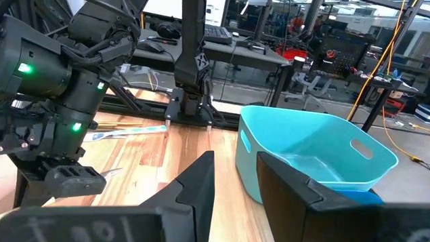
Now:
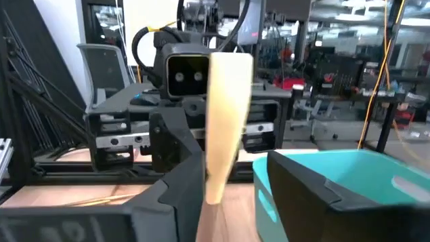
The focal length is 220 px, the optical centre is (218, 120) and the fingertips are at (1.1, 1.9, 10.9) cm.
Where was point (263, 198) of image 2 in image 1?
[244, 137]
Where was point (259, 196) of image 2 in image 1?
[241, 136]
